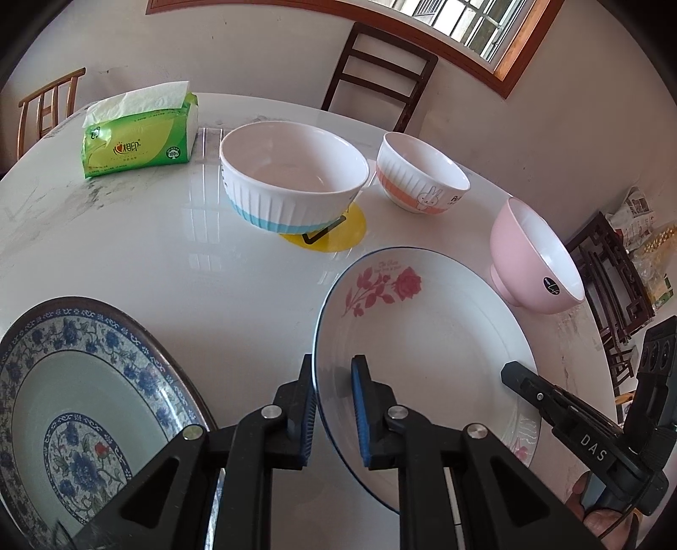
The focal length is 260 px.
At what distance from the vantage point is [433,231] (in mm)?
282

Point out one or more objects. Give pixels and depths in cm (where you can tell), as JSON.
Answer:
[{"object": "rose plate", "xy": [427, 338], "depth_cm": 17.1}, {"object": "blue-band bowl", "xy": [292, 181]}, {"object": "table", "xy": [169, 262], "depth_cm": 16.1}, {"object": "pink bowl", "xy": [533, 258], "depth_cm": 18.6}, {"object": "blue-patterned plate", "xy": [85, 401]}, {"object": "rabbit bowl", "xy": [423, 178], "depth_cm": 22.3}]

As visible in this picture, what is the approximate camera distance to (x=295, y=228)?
6.99 inches

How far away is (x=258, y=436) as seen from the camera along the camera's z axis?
0.065m

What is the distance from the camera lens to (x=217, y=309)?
15.6 centimetres

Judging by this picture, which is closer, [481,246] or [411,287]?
[411,287]

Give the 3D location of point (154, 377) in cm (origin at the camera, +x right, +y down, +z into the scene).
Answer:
(-9.0, 4.3, 10.2)

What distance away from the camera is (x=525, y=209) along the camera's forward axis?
0.254 meters

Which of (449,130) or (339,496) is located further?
(449,130)

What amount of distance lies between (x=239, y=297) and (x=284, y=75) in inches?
38.61

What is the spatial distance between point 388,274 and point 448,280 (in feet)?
0.177

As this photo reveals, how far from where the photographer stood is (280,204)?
15.2 centimetres

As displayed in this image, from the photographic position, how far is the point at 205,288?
161mm

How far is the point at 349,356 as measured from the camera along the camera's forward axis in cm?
13.4

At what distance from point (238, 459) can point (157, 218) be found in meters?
0.204

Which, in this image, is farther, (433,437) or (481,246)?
(481,246)

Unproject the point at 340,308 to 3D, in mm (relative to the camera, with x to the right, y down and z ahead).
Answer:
(3, 8, 136)

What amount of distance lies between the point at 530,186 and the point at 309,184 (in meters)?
1.577
